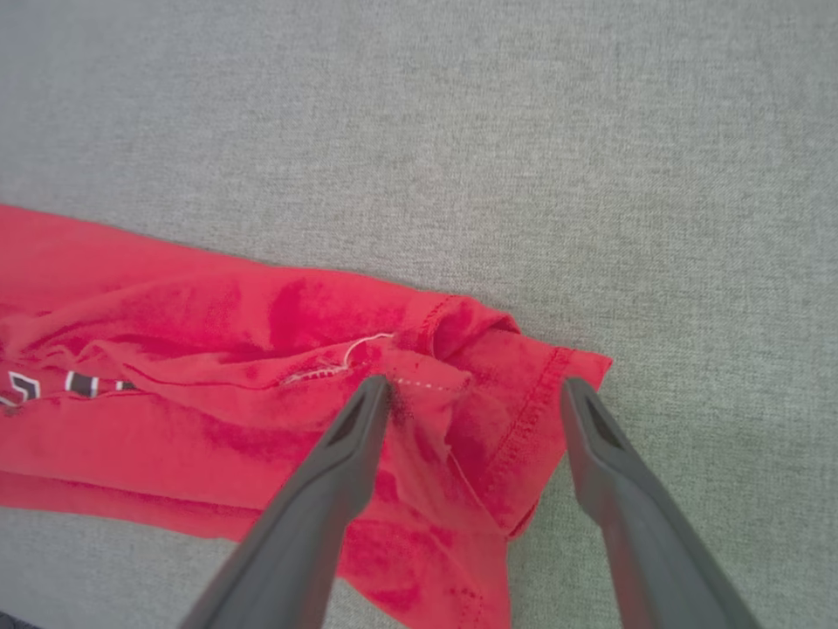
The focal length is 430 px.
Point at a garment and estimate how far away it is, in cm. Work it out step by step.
Pixel: (157, 363)
Opposite edges: (194, 534), (262, 264)
Size in the image = sqrt((262 - 194)^2 + (534 - 264)^2) = 278 px
Real size ≈ 10.5 cm
Distance from the camera = focal length * real size / size in the image = 430 * 10.5 / 278 = 16.2 cm
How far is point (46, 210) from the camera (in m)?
0.209
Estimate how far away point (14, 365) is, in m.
0.175
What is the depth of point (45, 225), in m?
0.200
